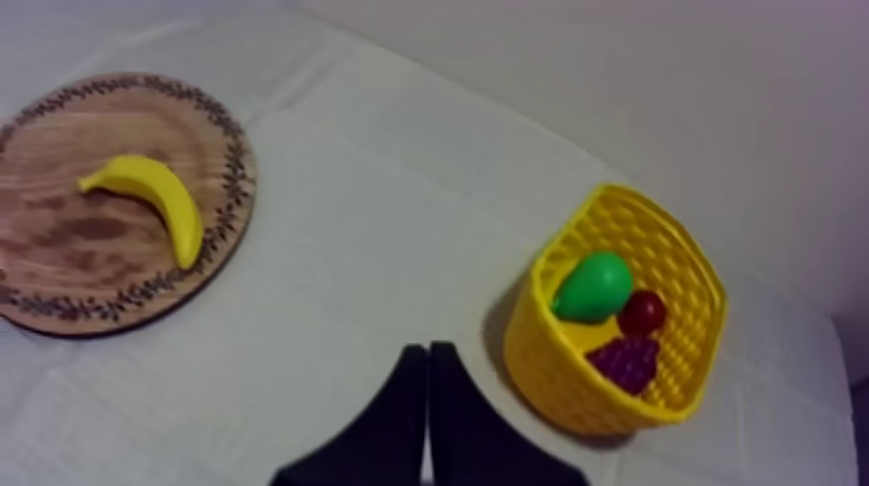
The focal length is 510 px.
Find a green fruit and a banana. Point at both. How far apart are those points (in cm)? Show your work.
Green fruit: at (592, 296), depth: about 45.7 cm
Banana: at (133, 176), depth: about 35.9 cm
Difference in the image plane: about 41.2 cm
Depth difference = 45.7 - 35.9 = 9.8 cm
Total distance = sqrt(difference in the image plane^2 + depth difference^2) = sqrt(41.2^2 + 9.8^2) = 42.3 cm
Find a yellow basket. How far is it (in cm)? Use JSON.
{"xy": [620, 222], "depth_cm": 48.4}
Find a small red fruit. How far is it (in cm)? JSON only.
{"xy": [644, 313], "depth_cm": 47.0}
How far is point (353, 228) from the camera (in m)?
0.45
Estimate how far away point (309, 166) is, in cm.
47.0
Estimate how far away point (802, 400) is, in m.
0.55
